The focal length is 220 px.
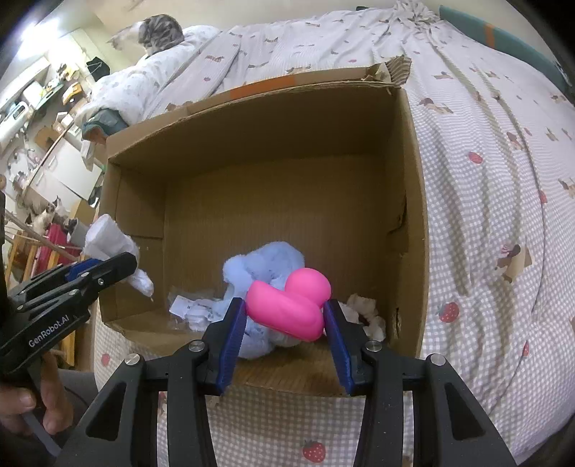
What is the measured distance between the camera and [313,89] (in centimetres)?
11.0

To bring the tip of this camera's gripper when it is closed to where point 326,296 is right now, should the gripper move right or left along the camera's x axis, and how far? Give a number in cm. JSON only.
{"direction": "right", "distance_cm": 2.2}

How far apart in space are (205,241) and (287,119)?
163 millimetres

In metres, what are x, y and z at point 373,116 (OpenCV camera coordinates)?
(0.063, -0.095, 0.129)

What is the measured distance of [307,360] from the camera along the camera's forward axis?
149 mm

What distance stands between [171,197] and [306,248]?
0.642 feet

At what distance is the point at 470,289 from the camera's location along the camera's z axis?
6.30 inches

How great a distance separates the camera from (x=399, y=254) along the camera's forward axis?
147mm

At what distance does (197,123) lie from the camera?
142 millimetres

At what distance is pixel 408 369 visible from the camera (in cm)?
6.5

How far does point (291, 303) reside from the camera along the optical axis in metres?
0.107

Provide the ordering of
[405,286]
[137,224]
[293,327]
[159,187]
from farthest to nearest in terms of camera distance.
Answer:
[159,187], [137,224], [405,286], [293,327]

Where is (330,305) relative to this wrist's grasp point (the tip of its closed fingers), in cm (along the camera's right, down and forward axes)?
(2.1, -0.8, -2.3)

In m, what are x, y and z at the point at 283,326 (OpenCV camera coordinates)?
(-0.001, 0.038, 0.105)

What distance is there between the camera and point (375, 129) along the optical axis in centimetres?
14.6

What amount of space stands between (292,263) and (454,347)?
0.525ft

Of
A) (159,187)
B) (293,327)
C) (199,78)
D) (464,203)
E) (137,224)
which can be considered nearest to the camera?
(293,327)

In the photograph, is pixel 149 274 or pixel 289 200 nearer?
pixel 289 200

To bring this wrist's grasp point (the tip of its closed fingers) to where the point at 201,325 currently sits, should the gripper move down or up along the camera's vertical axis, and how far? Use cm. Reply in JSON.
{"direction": "down", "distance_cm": 3.6}

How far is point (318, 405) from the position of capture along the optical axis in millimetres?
157

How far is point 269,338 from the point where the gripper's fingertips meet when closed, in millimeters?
33

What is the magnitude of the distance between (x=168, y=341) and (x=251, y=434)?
12.5 cm

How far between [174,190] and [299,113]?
8.10 inches

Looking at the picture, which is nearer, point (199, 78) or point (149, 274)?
point (149, 274)

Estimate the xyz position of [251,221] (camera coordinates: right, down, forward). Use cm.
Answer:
(-3.6, -2.9, 22.9)

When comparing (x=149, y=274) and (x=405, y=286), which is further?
(x=149, y=274)

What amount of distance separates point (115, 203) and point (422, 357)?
1.107 ft
